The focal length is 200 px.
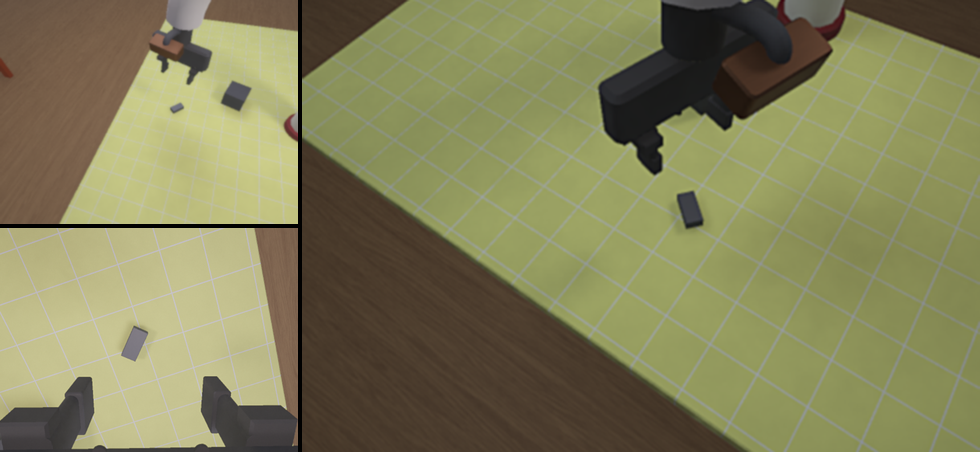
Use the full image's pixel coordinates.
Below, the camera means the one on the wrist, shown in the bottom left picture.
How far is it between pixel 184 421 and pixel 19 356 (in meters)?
0.231

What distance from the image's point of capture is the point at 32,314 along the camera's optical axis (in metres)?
0.232

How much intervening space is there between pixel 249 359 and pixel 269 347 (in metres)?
0.030

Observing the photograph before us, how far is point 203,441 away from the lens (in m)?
0.282

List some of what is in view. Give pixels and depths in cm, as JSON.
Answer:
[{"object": "block", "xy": [134, 343], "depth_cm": 23.2}]

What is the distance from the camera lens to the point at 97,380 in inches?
10.01

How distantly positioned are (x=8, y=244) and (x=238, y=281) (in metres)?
0.260

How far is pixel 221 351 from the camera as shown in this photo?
25.2 cm

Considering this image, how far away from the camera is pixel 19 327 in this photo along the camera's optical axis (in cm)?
23.5

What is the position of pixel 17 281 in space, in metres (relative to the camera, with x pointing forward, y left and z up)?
(0.223, 0.148, 0.066)

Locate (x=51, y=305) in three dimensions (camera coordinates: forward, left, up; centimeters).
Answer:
(23.1, 11.4, 4.0)

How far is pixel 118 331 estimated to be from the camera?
24.1 centimetres

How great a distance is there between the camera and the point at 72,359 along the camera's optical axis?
9.71 inches

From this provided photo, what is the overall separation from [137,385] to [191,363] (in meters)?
0.075

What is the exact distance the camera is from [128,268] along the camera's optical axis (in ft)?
0.737

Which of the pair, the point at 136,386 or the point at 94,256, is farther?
the point at 136,386

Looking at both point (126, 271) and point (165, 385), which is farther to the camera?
point (165, 385)
